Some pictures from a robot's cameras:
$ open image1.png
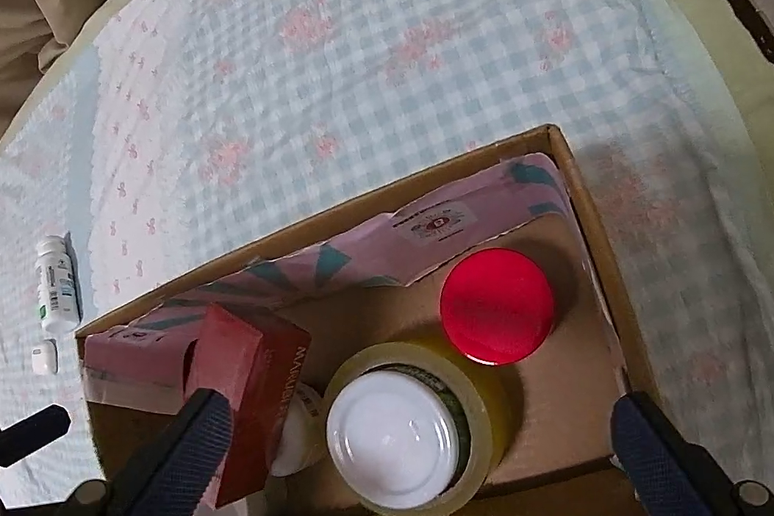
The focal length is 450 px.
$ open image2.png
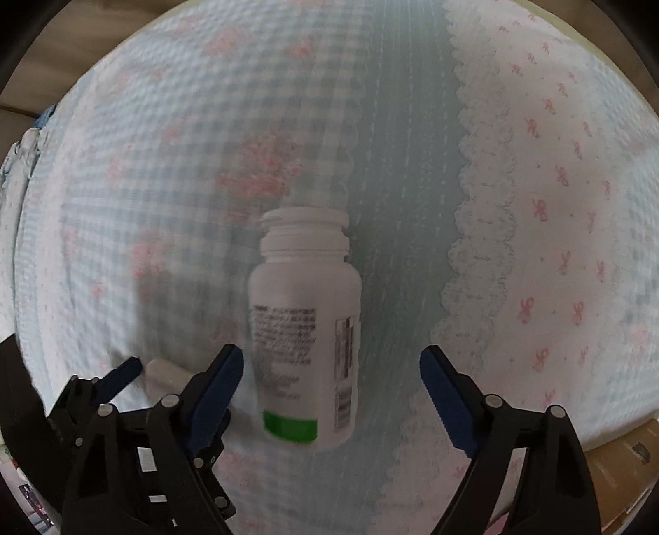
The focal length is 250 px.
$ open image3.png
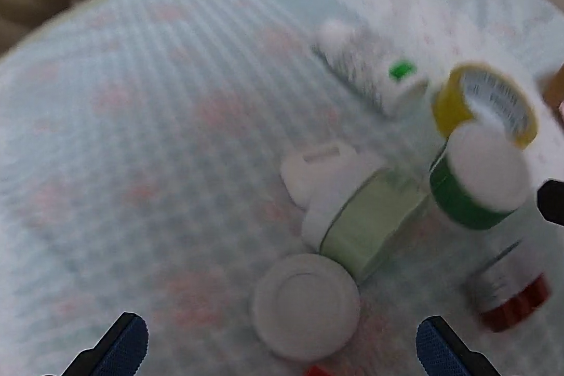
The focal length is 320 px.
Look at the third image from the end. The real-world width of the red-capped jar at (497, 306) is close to 50 mm.
